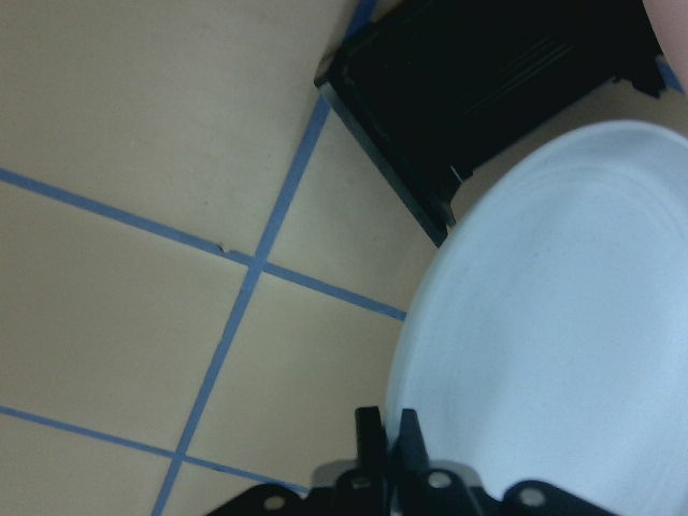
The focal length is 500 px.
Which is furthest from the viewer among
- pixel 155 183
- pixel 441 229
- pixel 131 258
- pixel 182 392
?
pixel 182 392

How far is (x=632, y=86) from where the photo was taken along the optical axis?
1.036 ft

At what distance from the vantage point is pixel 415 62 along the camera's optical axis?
11.36 inches

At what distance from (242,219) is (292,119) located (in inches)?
3.20

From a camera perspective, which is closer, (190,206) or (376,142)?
(376,142)

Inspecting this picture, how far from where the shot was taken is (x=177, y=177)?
34.2 cm

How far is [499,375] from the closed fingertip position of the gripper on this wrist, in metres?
0.061

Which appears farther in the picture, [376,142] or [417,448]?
[376,142]

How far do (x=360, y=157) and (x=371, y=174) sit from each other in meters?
0.014

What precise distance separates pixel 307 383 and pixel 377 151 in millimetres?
248

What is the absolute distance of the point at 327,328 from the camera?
0.408 m

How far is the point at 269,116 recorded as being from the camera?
1.061ft

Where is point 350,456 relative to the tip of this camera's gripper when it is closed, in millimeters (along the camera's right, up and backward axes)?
(-8, -133, -324)

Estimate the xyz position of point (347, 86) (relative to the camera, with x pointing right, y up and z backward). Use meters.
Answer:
(0.000, 0.089, -0.256)

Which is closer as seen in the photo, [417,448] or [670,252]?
[417,448]

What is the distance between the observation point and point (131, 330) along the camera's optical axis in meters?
0.403

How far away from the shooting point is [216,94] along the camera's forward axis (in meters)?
0.316

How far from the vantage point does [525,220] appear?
0.590 feet

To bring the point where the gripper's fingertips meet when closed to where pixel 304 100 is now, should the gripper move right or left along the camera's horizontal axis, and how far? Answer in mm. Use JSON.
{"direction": "left", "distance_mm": 39}

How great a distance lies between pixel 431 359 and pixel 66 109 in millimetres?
285

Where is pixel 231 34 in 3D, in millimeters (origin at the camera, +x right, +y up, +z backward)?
(-69, 135, -299)

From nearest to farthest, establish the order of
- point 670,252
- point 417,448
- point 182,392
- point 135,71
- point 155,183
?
point 417,448, point 670,252, point 135,71, point 155,183, point 182,392

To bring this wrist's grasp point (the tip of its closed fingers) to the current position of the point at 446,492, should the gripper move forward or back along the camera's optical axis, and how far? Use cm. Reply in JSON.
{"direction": "back", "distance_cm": 5.1}

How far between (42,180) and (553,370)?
1.109 ft

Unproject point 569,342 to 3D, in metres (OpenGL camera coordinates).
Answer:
(0.094, -0.035, -0.211)

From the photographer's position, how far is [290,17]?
295mm

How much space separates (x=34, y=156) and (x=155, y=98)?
0.095m
